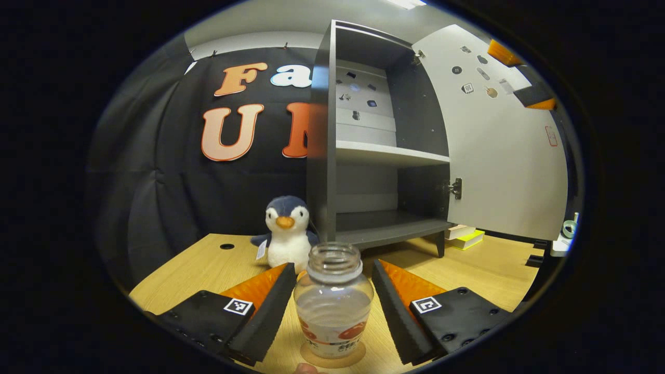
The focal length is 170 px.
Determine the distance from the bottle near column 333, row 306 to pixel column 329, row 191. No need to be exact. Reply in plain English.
It's about 212 millimetres.

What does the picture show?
A gripper's two jaws are on either side of an open clear jar on a wooden table, with a plush penguin, a grey cabinet and a black cloth with big letters behind.

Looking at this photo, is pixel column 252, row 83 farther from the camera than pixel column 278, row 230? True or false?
true

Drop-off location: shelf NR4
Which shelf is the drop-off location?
The drop-off location is shelf NR4.

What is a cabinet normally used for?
Storing things

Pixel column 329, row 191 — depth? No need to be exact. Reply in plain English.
282 millimetres or so.

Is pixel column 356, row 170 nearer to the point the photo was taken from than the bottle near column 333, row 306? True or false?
false

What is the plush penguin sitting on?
The wooden table

